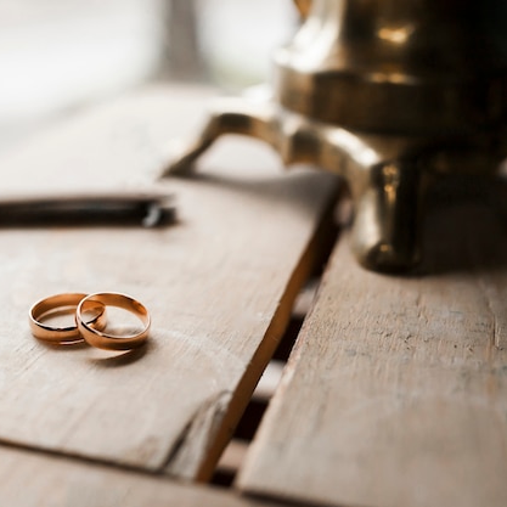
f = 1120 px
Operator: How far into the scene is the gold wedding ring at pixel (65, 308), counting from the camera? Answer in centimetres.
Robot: About 32.7 cm from the camera.
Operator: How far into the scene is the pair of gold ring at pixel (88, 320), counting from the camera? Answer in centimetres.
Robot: About 31.5 cm from the camera.
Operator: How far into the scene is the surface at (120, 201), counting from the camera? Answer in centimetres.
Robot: About 38.7 cm from the camera.
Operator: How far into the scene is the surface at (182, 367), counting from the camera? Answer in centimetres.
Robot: About 29.1 cm from the camera.
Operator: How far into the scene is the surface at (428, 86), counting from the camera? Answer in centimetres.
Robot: About 35.6 cm from the camera.
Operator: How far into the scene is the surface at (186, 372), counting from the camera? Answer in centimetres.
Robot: About 28.9 cm from the camera.
